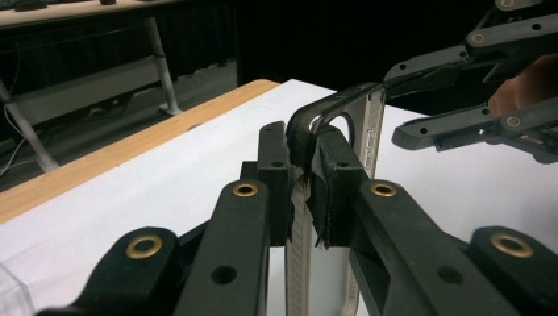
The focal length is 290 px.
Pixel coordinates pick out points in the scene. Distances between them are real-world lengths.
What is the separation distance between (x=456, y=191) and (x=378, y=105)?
0.918 feet

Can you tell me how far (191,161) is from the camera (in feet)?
1.320

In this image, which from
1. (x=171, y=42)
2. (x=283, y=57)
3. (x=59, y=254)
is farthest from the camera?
(x=171, y=42)

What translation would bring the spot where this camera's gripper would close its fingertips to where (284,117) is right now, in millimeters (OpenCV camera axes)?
(1, -72, 384)

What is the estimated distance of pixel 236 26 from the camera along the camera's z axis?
1.403 m

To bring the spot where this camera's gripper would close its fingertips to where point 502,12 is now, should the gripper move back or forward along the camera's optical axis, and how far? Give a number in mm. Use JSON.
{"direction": "forward", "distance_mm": 36}

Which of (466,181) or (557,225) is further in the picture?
(466,181)

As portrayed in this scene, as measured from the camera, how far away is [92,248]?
287 millimetres

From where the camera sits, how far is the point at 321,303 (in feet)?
0.451

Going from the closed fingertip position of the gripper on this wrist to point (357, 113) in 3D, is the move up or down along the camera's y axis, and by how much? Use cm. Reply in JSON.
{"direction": "up", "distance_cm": 2.2}

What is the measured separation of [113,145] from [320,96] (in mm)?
378

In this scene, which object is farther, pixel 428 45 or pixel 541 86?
pixel 428 45

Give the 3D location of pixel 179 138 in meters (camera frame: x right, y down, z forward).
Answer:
(-0.156, -0.030, 0.448)

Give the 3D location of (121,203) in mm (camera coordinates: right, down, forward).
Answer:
(-186, 53, 337)

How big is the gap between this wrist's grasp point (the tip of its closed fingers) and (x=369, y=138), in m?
0.043

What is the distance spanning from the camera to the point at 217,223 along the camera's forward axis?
0.064m

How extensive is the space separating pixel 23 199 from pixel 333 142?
0.456 m

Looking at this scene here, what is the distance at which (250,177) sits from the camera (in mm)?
92

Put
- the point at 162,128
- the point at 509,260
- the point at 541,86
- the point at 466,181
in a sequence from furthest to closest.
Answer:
the point at 162,128, the point at 466,181, the point at 541,86, the point at 509,260

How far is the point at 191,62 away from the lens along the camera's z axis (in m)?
2.360

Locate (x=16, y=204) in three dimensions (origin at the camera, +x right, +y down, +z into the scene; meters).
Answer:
(-0.338, 0.060, 0.366)

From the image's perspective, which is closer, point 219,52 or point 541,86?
point 541,86

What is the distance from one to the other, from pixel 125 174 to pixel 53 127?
73.75 inches

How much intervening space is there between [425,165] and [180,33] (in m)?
2.256

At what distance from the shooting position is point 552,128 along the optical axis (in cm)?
12.6

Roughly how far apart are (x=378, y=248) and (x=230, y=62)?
9.159 feet

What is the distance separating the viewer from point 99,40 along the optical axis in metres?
1.739
